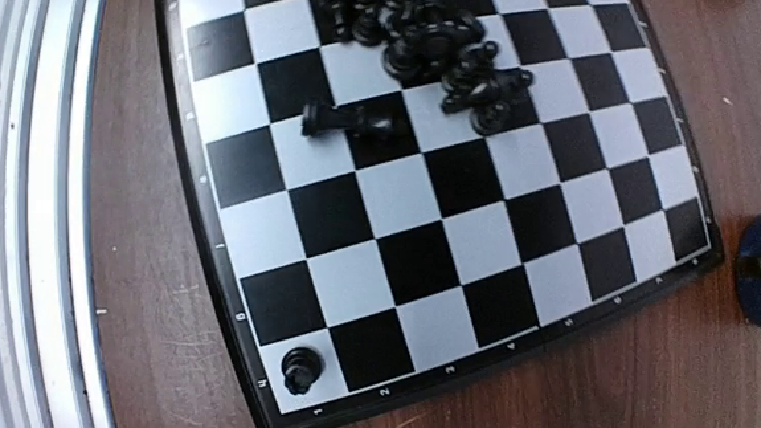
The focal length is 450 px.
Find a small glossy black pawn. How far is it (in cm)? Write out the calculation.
Location: (301, 363)
Endpoints: (284, 358), (314, 381)
Span in the image = √((314 − 284)² + (381 − 358)²) = 38 px
Real span ≈ 1.6 cm
Depth = focal length × real span ÷ span in the image = 450 × 1.6 ÷ 38 = 18.9 cm
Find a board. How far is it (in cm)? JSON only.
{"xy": [426, 257], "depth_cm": 20.1}
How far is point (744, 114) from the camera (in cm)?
26.4
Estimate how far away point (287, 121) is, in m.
0.197
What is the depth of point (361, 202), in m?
0.199
